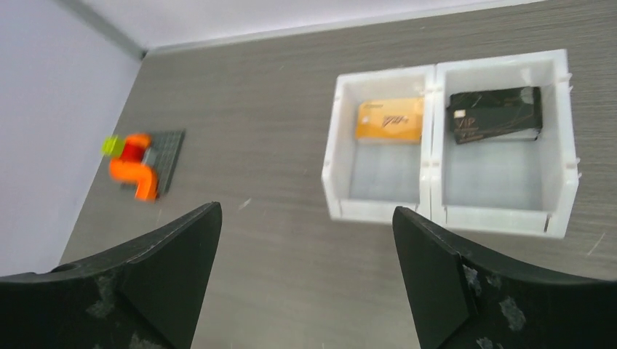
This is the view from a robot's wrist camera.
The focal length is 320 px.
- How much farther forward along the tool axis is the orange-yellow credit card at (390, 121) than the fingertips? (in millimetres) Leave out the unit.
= 237
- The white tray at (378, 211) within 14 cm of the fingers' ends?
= nope
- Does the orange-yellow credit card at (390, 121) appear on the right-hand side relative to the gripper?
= yep
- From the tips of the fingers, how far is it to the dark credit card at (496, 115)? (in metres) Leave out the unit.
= 0.317
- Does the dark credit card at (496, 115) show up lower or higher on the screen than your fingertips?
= higher
